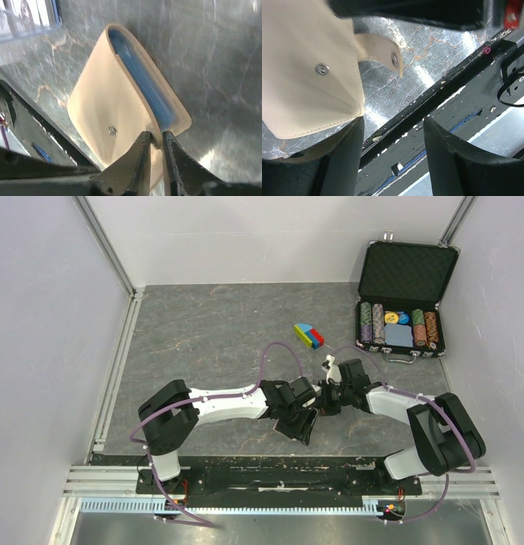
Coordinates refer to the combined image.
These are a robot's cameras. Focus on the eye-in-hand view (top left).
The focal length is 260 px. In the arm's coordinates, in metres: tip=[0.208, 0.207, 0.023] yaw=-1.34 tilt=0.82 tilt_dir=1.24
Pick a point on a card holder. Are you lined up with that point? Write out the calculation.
Card holder: at (111, 102)
Spot straight below the gripper: (175, 124)
Gap right in the picture ≈ -0.039 m
Gap up in the picture ≈ 0.009 m
Picture right, in the arm's axes = (cos(yaw), sin(yaw)) = (cos(-1.34), sin(-1.34)) = (0.229, -0.973)
Picture up, in the arm's axes = (-sin(yaw), cos(yaw)) = (0.973, 0.229)
Move = gap right * picture right + gap up * picture up = -0.039 * (0.229, -0.973) + 0.009 * (0.973, 0.229) = (0.000, 0.040) m
New position = tip + move = (0.208, 0.207) + (0.000, 0.040) = (0.208, 0.247) m
Length of the move = sqrt(0.000^2 + 0.040^2) = 0.040 m
Lined up (within 0.02 m)? 0.040 >= 0.02, so no
